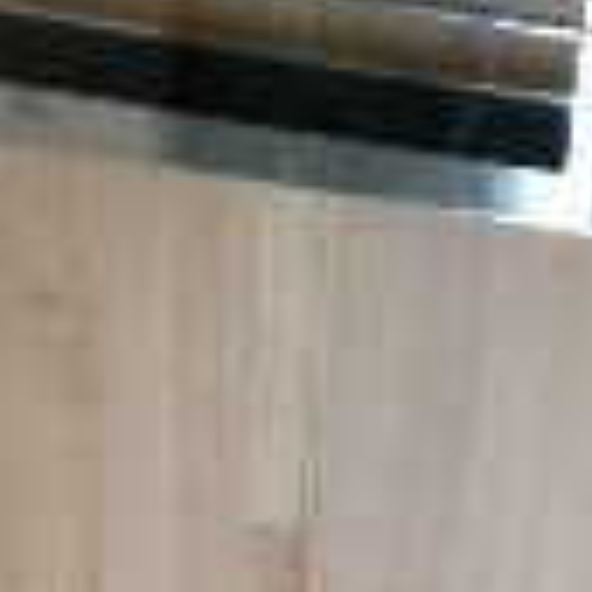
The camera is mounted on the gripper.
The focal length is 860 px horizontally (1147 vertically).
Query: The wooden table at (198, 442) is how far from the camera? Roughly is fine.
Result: Roughly 16 inches
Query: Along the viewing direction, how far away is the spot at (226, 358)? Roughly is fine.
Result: Roughly 16 inches
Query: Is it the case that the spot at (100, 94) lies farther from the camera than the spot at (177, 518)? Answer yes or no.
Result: No
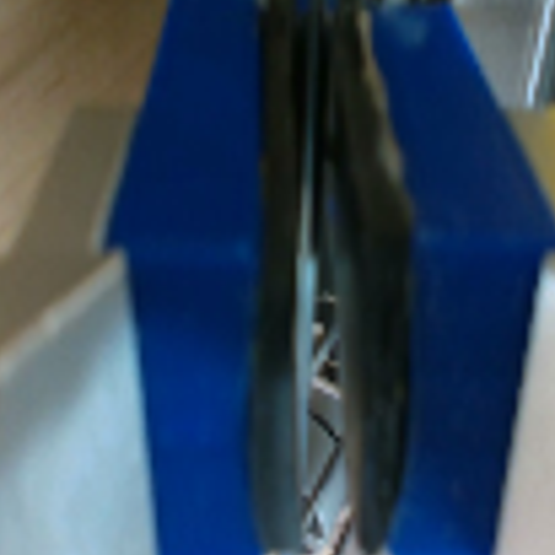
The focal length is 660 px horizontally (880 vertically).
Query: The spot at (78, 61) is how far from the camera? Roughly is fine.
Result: Roughly 6 inches
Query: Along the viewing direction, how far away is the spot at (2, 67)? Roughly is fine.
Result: Roughly 6 inches
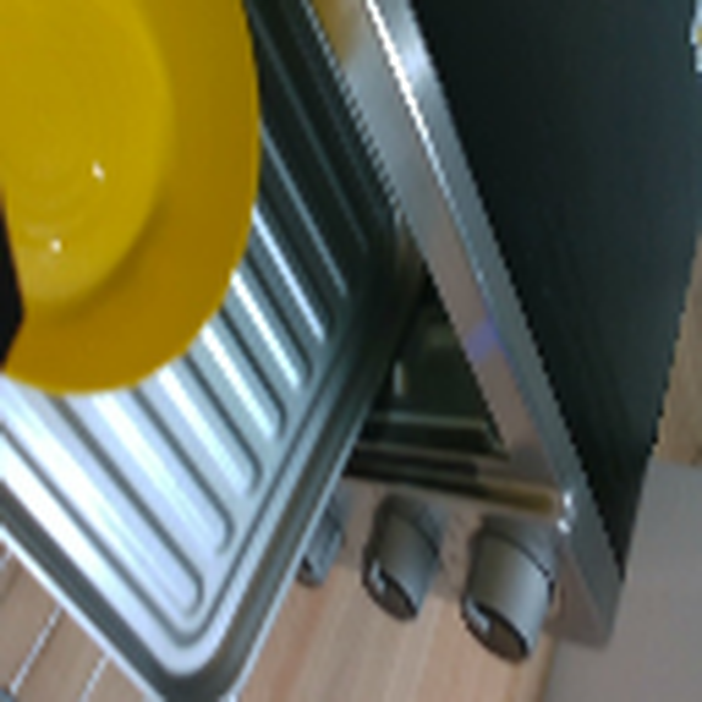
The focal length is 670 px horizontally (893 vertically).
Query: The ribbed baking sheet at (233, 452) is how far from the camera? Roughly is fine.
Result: Roughly 11 inches
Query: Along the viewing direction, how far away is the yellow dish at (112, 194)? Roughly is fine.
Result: Roughly 10 inches
